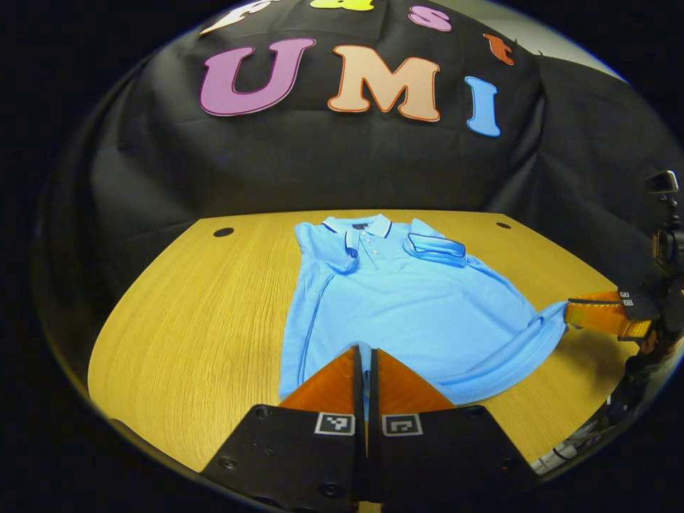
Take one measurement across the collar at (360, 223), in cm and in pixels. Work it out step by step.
True size ≈ 15.2 cm
Opposite edges: (325, 220), (390, 226)
Apparent size = √((390 - 325)² + (226 - 220)²) = 65 px
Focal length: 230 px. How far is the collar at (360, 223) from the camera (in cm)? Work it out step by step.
Depth = focal length · true size / apparent size = 230 · 15.2 / 65 = 53.8 cm
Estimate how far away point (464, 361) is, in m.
0.204
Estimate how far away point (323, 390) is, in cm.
9.0
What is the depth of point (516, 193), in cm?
69.9
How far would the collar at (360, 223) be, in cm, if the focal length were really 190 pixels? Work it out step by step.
Depth = focal length · true size / apparent size = 190 · 15.2 / 65 = 44.4 cm
